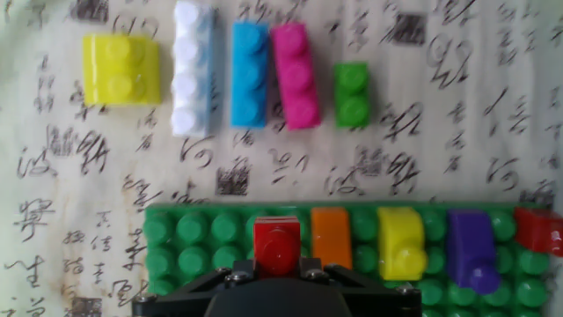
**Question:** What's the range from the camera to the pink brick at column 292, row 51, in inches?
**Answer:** 13.2

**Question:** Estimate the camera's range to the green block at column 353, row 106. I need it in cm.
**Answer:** 35.6

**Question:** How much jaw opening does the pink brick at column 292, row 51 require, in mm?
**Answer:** 32

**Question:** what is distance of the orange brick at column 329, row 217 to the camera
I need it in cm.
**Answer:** 35.6

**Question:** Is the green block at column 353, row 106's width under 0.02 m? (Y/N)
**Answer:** N.

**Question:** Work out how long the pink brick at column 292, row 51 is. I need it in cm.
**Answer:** 8.8

